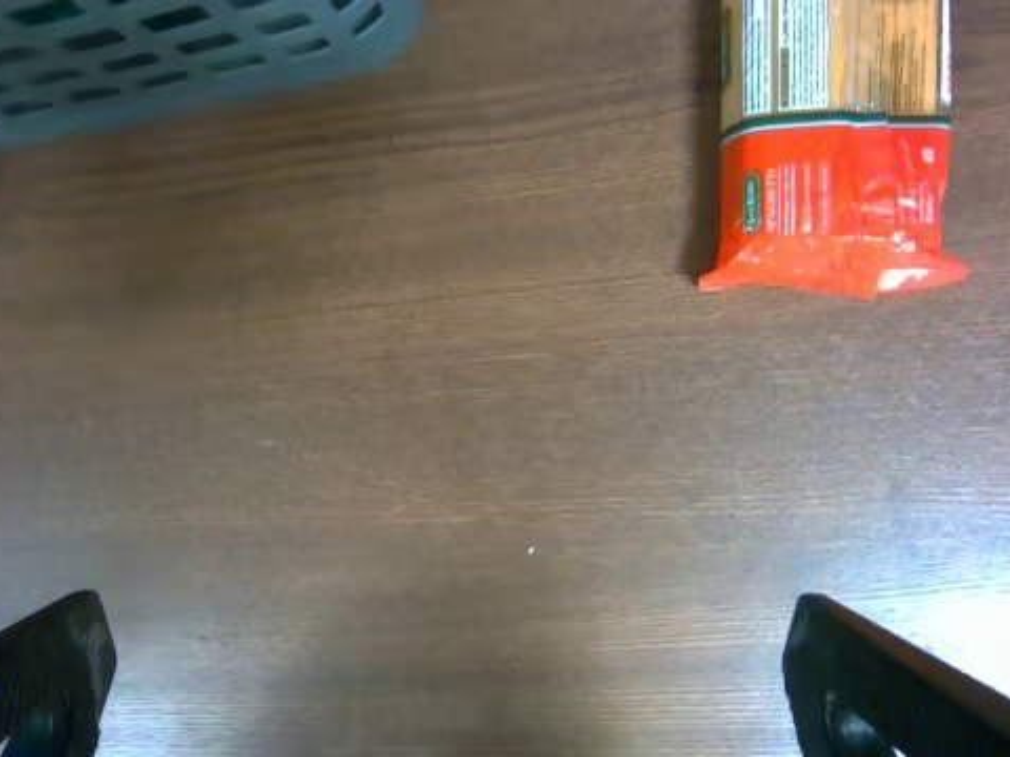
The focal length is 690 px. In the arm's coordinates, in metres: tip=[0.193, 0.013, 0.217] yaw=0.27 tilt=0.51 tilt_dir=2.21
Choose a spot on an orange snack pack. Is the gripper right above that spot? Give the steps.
Orange snack pack: pixel (838, 80)
Going straight down, the gripper lands at: (549, 476)
Offset right in the image ~ 0.117 m
Offset up in the image ~ 0.163 m
Image right, in the arm's axes = (cos(yaw), sin(yaw)) = (cos(0.27), sin(0.27)) = (0.964, 0.267)
Image up, in the arm's axes = (-sin(yaw), cos(yaw)) = (-0.267, 0.964)
Move = offset right * image right + offset up * image up = 0.117 * (0.964, 0.267) + 0.163 * (-0.267, 0.964) = (0.069, 0.188) m
New position = tip + move = (0.193, 0.013) + (0.069, 0.188) = (0.262, 0.201) m
Distance to move = sqrt(0.069**2 + 0.188**2) = 0.200 m
Lined up (within 0.02 m)? 0.200 >= 0.02, so no
